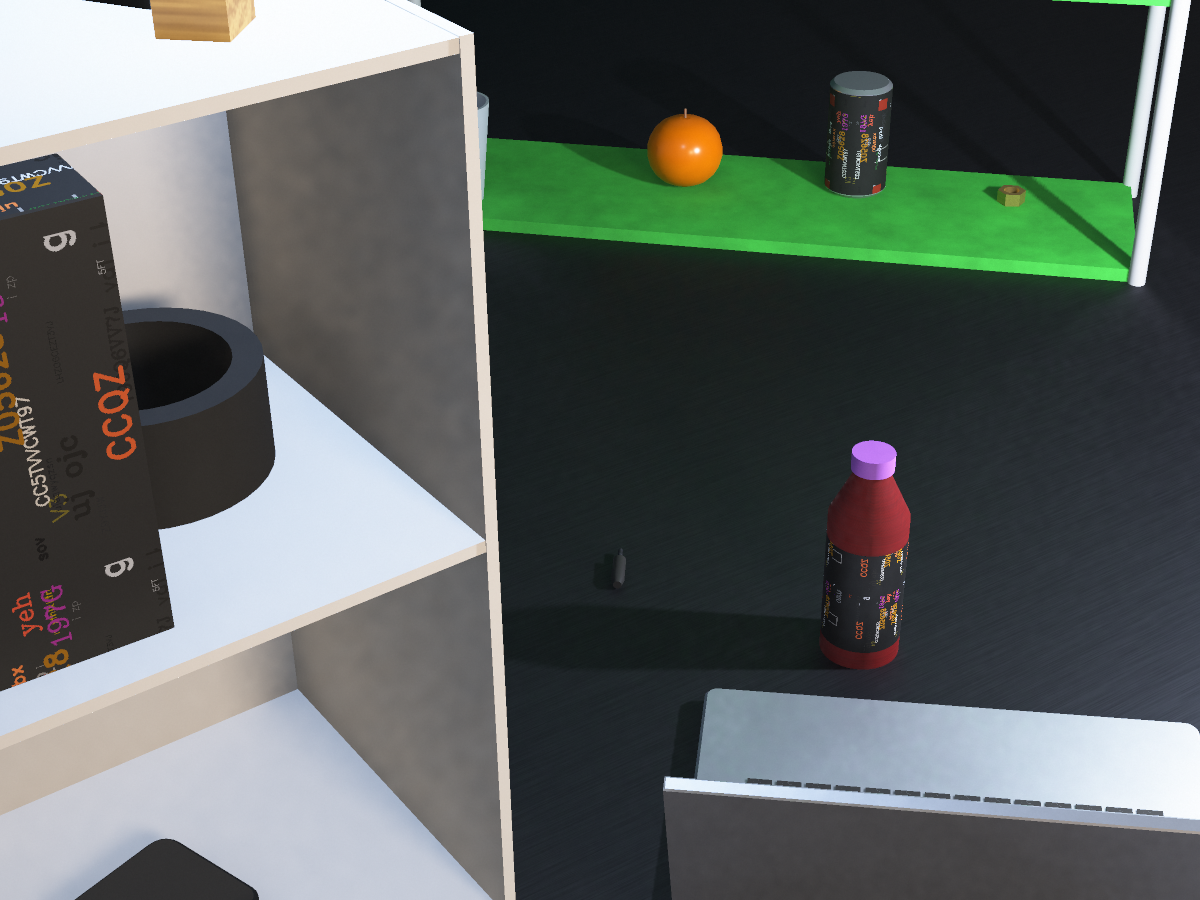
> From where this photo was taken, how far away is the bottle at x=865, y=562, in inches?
49.5
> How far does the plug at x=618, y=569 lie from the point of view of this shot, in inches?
55.0
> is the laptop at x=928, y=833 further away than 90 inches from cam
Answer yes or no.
no
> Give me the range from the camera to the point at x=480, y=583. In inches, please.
29.0
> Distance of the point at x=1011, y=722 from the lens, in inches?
48.7
